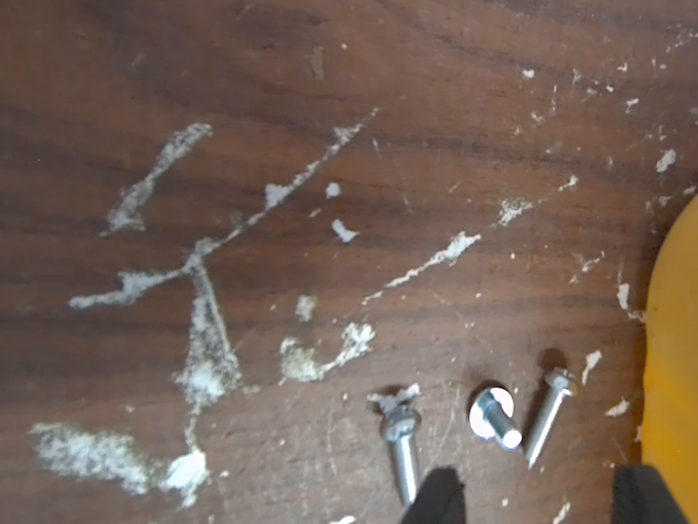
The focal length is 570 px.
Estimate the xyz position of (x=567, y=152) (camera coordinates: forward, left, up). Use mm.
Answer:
(141, -57, 26)

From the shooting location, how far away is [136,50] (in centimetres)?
12.4

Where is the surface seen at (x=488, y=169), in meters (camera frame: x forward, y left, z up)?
(0.139, -0.034, 0.021)

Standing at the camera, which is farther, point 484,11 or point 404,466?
point 404,466

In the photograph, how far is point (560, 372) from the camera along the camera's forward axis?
0.151 m

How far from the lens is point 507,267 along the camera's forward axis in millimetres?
146

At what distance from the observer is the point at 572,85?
137mm

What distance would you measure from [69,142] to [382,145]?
5.8 cm

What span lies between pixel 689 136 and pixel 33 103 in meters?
0.154

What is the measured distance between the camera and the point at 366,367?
0.146 metres

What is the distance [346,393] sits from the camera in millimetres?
147

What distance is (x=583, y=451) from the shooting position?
163 mm

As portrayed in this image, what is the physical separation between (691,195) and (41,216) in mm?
156

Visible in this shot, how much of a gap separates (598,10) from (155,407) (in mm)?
134

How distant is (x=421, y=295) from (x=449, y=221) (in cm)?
1.8

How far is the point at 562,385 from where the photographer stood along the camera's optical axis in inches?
6.02

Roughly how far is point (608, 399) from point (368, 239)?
8.5cm

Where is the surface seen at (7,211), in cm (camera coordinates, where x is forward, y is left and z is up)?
(12.8, 5.9, 1.0)

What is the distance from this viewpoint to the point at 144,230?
13.2 centimetres
